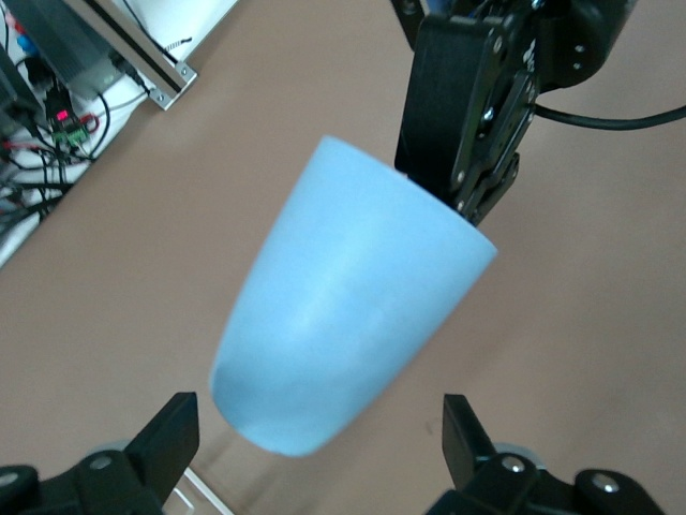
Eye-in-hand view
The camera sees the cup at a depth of 6.9 inches.
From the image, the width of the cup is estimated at 3.4 inches.
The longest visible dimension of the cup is 5.3 inches.
